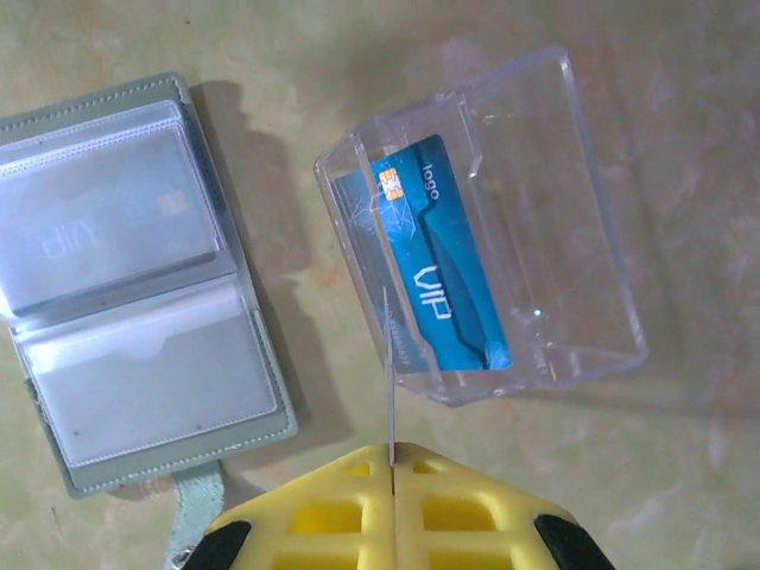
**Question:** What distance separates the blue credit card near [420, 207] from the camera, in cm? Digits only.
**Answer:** 16.2

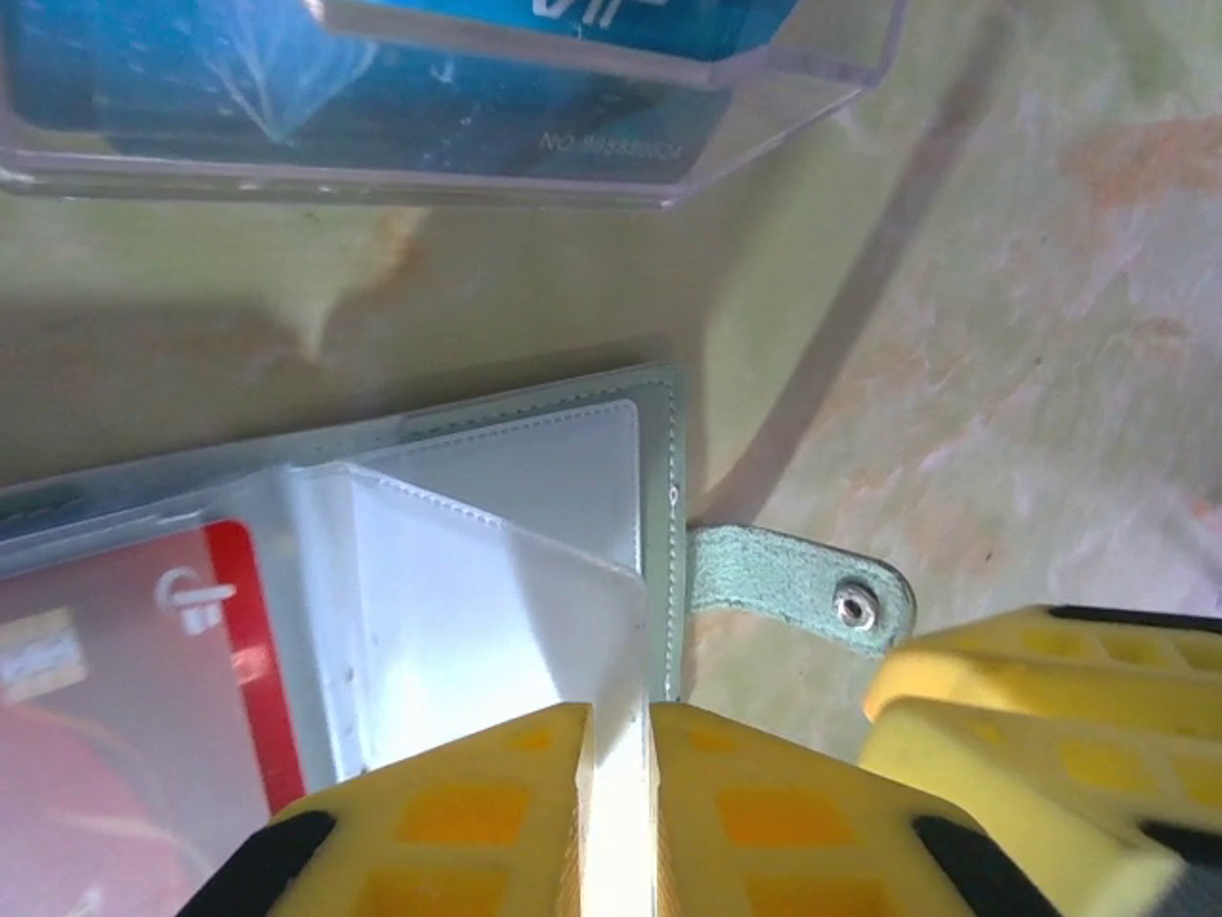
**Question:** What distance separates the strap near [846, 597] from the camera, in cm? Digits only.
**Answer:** 15.6

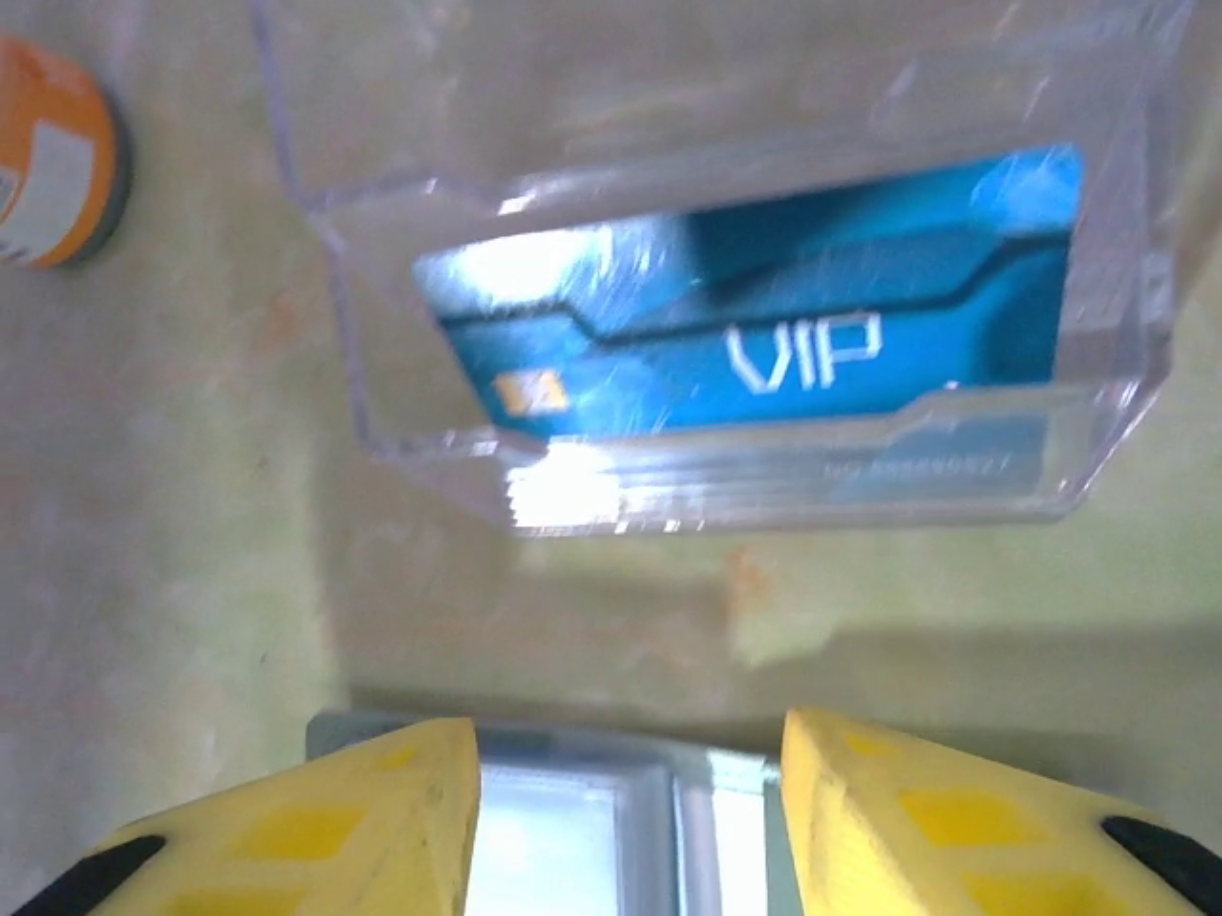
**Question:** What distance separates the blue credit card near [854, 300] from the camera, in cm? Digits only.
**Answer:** 9.5

